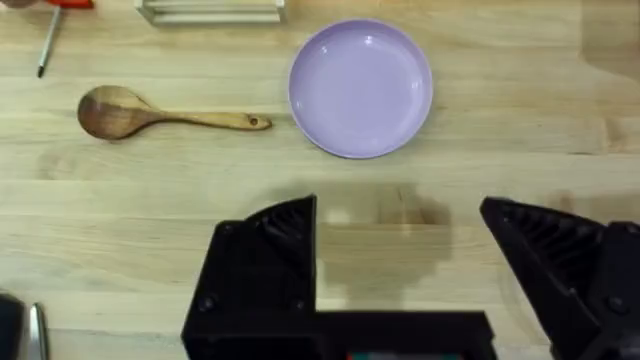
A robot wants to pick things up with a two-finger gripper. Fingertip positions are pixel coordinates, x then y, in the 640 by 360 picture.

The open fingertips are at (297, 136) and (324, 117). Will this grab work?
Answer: Yes

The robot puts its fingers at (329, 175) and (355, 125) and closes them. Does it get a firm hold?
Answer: Yes

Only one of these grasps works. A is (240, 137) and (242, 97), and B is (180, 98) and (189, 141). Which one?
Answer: B

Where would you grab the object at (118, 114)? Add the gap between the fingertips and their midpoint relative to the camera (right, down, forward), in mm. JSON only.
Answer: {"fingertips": [[164, 137], [167, 97]], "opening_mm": 53, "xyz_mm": [-195, -86, 470]}

